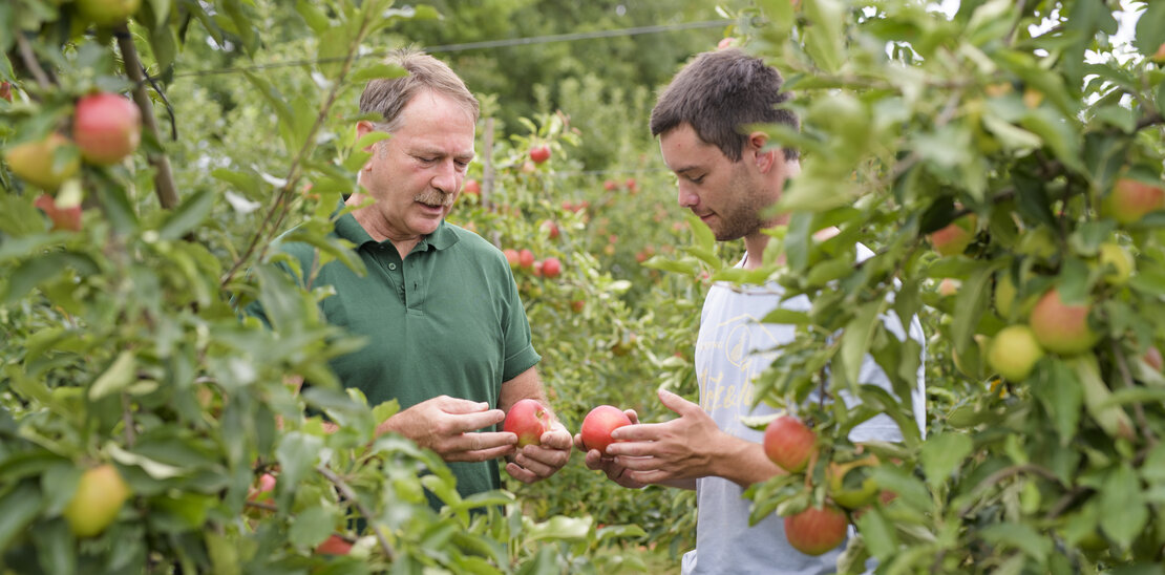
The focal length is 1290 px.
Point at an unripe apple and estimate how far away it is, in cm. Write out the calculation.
Position in the image: (96, 501)
Endpoints: (75, 534), (115, 468)
Apparent size = sqrt((115 - 75)^2 + (534 - 468)^2) = 77 px
Physical size ≈ 6.3 cm
Depth = focal length * physical size / apparent size = 1290 * 6.3 / 77 = 105.5 cm
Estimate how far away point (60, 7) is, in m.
1.16
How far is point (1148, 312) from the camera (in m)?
1.12
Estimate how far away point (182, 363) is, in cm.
105.1
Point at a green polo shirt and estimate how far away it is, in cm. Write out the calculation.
Position in the image: (429, 323)
Endpoints: (336, 224), (499, 487)
Apparent size = sqrt((499 - 336)^2 + (487 - 224)^2) = 309 px
Physical size ≈ 47.6 cm
Depth = focal length * physical size / apparent size = 1290 * 47.6 / 309 = 198.7 cm
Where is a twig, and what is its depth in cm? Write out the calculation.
Position in the image: (149, 120)
Endpoints: (121, 24), (172, 209)
Apparent size = sqrt((172 - 121)^2 + (209 - 24)^2) = 192 px
Physical size ≈ 18.2 cm
Depth = focal length * physical size / apparent size = 1290 * 18.2 / 192 = 122.3 cm
